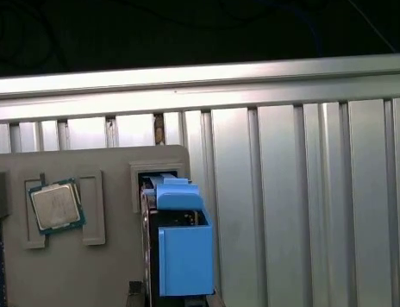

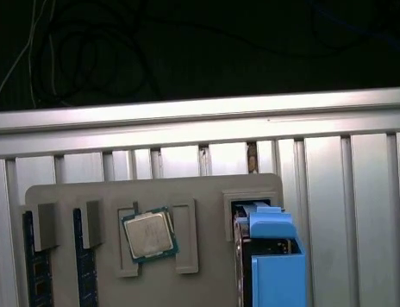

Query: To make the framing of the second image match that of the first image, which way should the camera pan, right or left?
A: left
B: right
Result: B
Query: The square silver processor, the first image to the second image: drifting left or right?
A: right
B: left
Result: A
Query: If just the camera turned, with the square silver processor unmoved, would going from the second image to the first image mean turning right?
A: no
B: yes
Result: B
